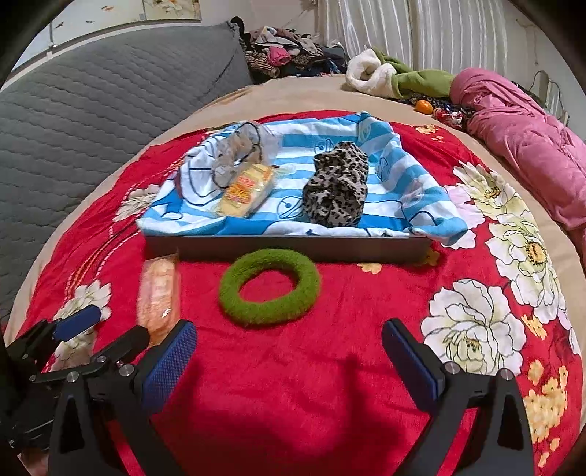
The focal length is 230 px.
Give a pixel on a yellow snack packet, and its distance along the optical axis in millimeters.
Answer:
(245,190), 243 millimeters

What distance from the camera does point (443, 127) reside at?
0.46m

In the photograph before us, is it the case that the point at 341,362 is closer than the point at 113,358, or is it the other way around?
the point at 113,358

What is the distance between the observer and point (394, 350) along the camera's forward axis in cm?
9.4

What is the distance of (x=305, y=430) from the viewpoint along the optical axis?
4.28 inches

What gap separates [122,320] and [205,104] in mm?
1137

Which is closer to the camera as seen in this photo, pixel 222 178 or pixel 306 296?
pixel 306 296

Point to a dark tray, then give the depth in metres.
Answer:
(293, 247), 0.195 metres

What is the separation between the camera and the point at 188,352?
0.10 metres

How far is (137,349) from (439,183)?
1.309ft

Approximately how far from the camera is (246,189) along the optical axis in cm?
24.3

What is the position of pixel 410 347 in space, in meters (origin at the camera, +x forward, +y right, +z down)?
(0.082, 0.052, 0.039)

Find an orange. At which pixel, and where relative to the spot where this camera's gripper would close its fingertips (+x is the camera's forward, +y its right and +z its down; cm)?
(423,106), offset (41.8, 45.8, -55.3)

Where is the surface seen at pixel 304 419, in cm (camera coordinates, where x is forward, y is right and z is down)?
(11.4, 0.8, 10.3)

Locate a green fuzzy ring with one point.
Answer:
(269,286)

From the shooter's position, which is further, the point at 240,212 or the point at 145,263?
the point at 240,212

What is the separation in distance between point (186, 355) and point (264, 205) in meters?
0.20

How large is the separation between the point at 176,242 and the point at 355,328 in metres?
0.19

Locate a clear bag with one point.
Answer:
(238, 150)

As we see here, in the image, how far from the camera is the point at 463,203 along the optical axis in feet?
0.76

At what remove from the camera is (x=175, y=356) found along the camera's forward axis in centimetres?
8.5

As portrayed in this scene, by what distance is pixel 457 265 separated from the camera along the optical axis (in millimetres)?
172

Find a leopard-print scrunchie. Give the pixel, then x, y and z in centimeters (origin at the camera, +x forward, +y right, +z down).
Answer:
(337, 190), at (20.3, 4.4, -6.1)
